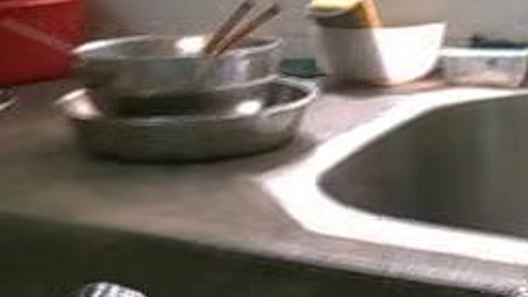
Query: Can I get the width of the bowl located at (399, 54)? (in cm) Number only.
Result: 5.3
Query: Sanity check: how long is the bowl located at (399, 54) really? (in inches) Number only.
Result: 4.5
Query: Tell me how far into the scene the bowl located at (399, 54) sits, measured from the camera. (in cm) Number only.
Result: 78.5
